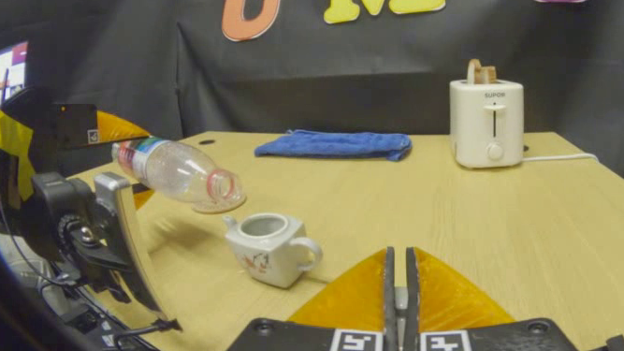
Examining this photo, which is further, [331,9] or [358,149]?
[331,9]

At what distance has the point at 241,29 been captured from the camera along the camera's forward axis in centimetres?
93.4

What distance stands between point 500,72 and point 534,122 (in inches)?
6.72

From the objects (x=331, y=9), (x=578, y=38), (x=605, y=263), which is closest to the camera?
(x=605, y=263)

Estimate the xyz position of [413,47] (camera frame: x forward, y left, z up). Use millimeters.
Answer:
(640, -239, 359)

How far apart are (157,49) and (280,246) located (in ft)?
4.171

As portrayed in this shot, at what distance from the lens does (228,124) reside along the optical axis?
109.9 cm

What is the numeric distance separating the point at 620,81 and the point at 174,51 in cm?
160.5

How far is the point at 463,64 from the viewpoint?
585mm

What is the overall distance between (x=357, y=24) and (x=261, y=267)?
0.731 meters

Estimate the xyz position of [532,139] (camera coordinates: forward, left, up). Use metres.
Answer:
(0.542, -0.501, 0.075)

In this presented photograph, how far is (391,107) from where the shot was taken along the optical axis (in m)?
0.739

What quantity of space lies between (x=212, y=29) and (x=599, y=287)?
1304 millimetres

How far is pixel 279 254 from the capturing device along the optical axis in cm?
24.1

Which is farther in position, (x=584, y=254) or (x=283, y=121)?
(x=283, y=121)

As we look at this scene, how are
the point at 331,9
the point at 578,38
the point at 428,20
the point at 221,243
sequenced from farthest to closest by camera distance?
1. the point at 331,9
2. the point at 428,20
3. the point at 578,38
4. the point at 221,243

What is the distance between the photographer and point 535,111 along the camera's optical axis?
1.798 feet

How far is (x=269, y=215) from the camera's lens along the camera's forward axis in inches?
11.02

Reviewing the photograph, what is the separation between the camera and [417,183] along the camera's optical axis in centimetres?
45.4

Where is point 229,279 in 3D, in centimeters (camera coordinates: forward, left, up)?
(28.1, 9.1, -12.1)

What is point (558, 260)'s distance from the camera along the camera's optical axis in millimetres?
197

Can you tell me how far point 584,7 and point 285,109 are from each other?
89.6 cm

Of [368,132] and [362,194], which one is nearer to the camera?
[362,194]
